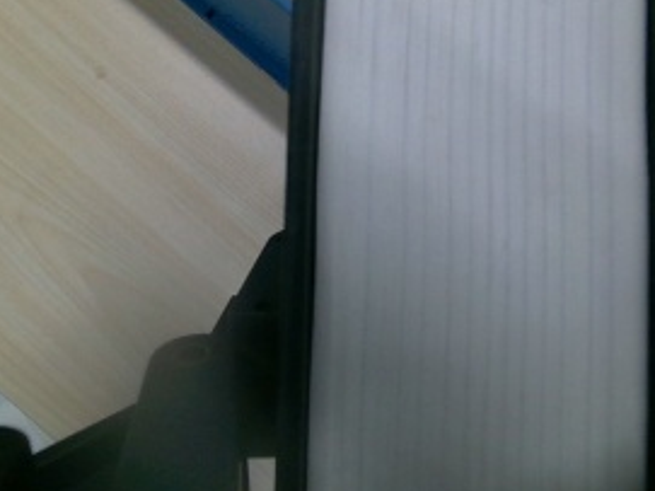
Operator: depth of the surface at (354, 395)
No need to be exact. Write numbers in words.
Robot: Sixty-two millimetres.
Operator: I need to know: is the surface at (407, 1) over 30 millimetres from the camera?
Robot: Yep.
Operator: What distance separates the surface at (97, 107) from the camera? No need to be exact. Write numbers in words.
Robot: Two hundred seventy-four millimetres.
Operator: The surface at (37, 30) or the surface at (402, 334), farther from camera?
Robot: The surface at (37, 30).
Operator: Work out how far the surface at (1, 441) is from the camera's viewpoint. No need to be exact. Write numbers in words.
Robot: Sixty-five millimetres.
Operator: Along the viewing direction, how far away is the surface at (554, 187)? No need to be exact. Write numbers in words.
Robot: Fifty-seven millimetres.
